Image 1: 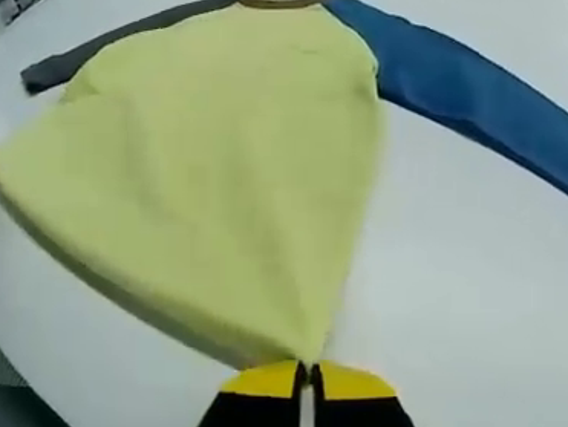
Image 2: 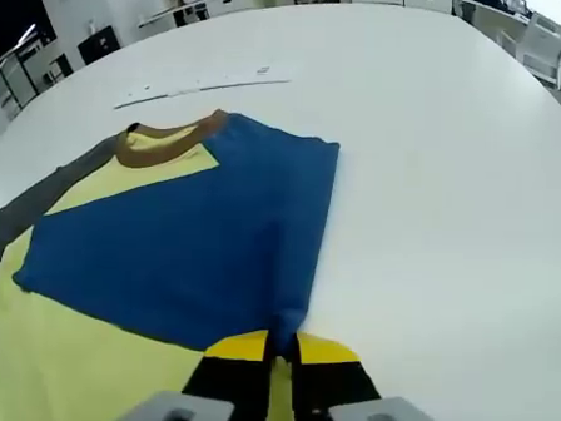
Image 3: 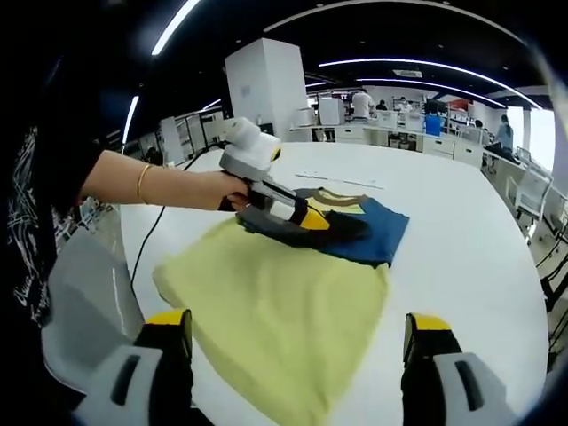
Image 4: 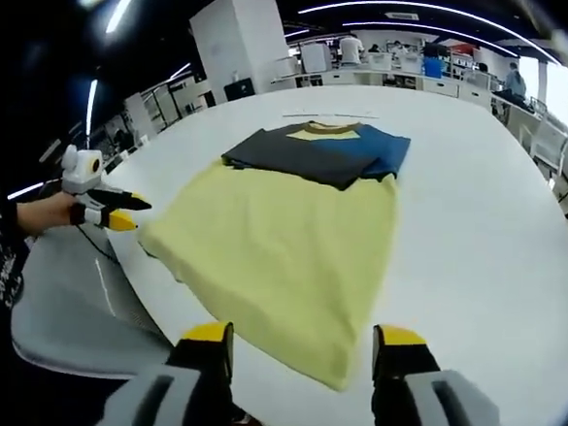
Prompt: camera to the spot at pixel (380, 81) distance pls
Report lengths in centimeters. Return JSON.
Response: {"result_cm": 340.8}

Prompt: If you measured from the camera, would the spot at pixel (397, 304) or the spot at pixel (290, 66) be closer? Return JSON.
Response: {"result": "spot at pixel (397, 304)"}

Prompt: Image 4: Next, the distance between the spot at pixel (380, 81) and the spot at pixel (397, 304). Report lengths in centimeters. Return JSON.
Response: {"result_cm": 484.7}

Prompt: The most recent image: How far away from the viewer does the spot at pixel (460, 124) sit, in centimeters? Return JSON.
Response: {"result_cm": 35.6}

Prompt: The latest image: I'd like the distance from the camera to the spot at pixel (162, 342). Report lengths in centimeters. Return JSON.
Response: {"result_cm": 14.8}

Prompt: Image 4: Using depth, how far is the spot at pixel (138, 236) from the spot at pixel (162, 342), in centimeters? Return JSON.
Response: {"result_cm": 22.4}

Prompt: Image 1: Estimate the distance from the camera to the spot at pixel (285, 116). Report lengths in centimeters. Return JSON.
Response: {"result_cm": 21.7}

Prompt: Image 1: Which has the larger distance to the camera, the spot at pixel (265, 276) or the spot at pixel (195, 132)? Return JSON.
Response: {"result": "spot at pixel (195, 132)"}

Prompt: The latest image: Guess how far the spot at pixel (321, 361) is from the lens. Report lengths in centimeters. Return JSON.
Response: {"result_cm": 11.3}

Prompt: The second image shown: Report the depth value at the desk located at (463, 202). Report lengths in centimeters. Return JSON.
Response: {"result_cm": 14.9}

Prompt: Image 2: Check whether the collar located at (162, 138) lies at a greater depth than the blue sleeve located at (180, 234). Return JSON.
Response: {"result": true}

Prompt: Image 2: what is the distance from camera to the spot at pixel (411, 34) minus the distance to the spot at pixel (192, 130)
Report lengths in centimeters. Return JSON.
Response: {"result_cm": 13.5}

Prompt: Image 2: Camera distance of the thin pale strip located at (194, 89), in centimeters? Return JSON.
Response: {"result_cm": 31.5}

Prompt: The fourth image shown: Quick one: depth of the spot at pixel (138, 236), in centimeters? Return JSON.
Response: {"result_cm": 29.9}

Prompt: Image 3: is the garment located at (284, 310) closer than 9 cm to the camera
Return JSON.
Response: {"result": false}

